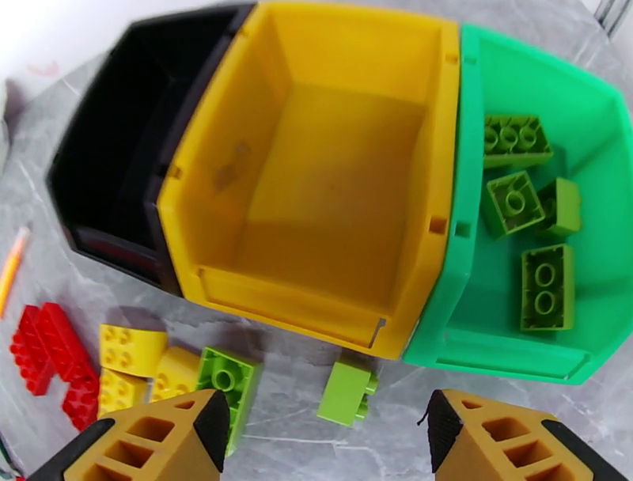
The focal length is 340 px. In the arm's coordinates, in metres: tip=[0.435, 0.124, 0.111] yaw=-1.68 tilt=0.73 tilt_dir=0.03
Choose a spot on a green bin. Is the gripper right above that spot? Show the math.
Green bin: pixel (506, 359)
Spot straight below the gripper: (346, 375)
Offset right in the picture ≈ 0.081 m
Offset up in the picture ≈ 0.004 m
Picture right, in the arm's axes = (cos(yaw), sin(yaw)) = (cos(-1.68), sin(-1.68)) = (-0.109, -0.994)
Picture up, in the arm's axes = (-sin(yaw), cos(yaw)) = (0.994, -0.109)
Move = offset right × picture right + offset up × picture up = 0.081 × (-0.109, -0.994) + 0.004 × (0.994, -0.109) = (-0.005, -0.081) m
Goal = tip + move = (0.435, 0.124) + (-0.005, -0.081) = (0.430, 0.043) m
Length of the move = √((-0.005)² + (-0.081)²) = 0.081 m
Lined up (within 0.02 m)? 0.081 ≥ 0.02, so no
